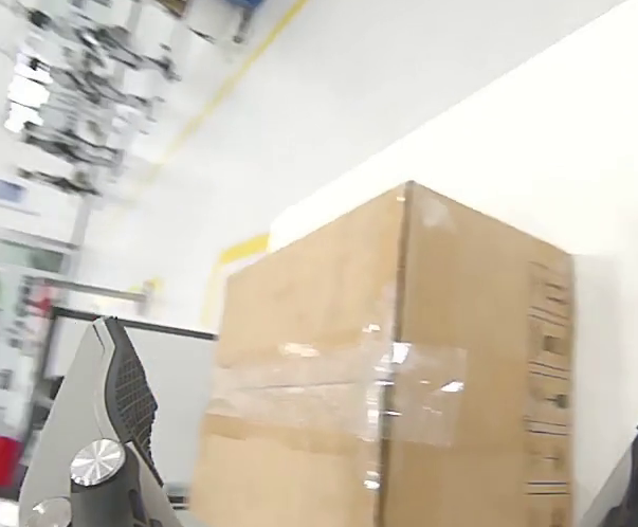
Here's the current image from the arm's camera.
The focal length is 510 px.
farther from camera: pixel (303, 324) than pixel (262, 96)?
no
Need depth of pixel (462, 434) from the camera. [metres]
about 0.286 m
What distance is pixel (614, 279) from the camera at in metres?
about 0.337 m
